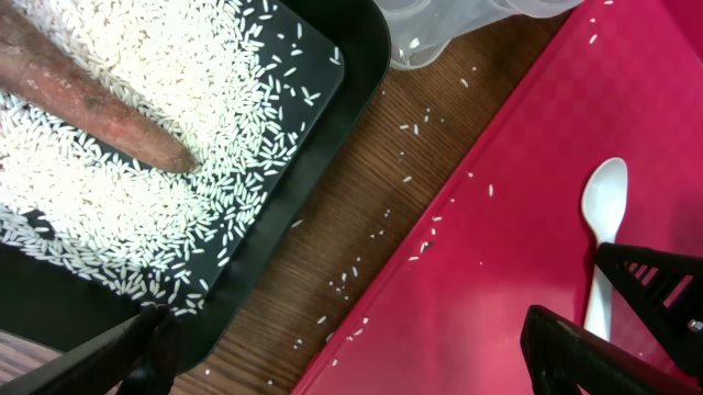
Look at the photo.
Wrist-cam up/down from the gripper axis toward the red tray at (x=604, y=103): up
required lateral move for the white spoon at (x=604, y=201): right
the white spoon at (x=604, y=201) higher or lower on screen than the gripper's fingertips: higher
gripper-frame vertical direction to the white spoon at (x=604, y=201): down
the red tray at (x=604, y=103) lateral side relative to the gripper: right
